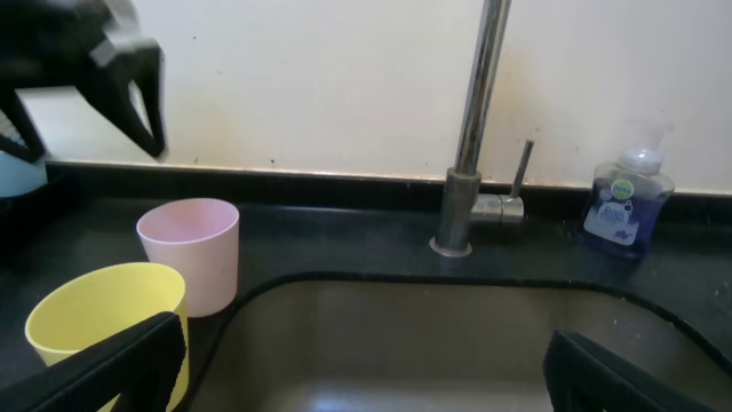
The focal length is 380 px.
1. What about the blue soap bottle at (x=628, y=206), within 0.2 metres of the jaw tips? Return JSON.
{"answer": false}
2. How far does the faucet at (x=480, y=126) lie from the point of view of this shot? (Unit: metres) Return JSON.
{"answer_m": 0.372}
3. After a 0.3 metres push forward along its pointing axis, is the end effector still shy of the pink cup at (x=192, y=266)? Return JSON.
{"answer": false}
